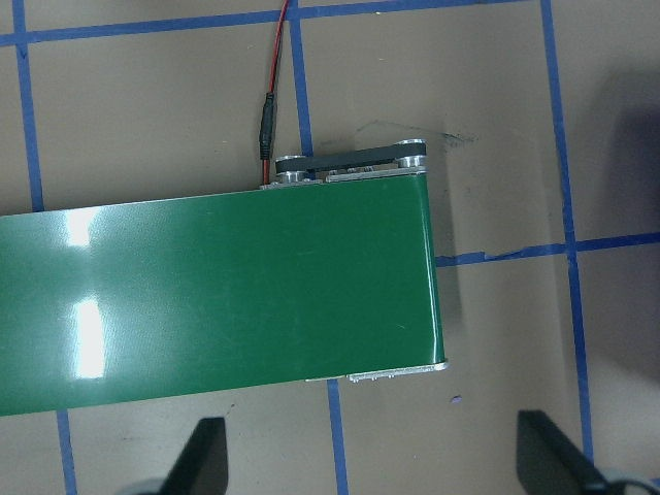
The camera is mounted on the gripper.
Prompt: Is pixel <286, 424> in excess of 60 centimetres from the lens?
Response: no

Prompt: Is pixel <236, 163> in excess of 70 centimetres from the lens?
Response: no

Prompt: Is pixel <622, 318> in excess of 65 centimetres from the lens?
Response: no

Prompt: Is pixel <428, 221> in excess of 68 centimetres from the lens?
Response: no

Prompt: Is pixel <1, 270> in excess of 74 centimetres from the lens?
Response: no

Prompt: Is pixel <328, 142> in excess of 100 centimetres from the lens?
Response: no

Prompt: What's the z-distance of pixel <256, 179> from the camera? Roughly is fine. Write numbers in words.
Response: forty-three centimetres

Prompt: How far is pixel <256, 179> located from pixel <236, 163>? Roughly is fine. Write numbers in words.
Response: two centimetres

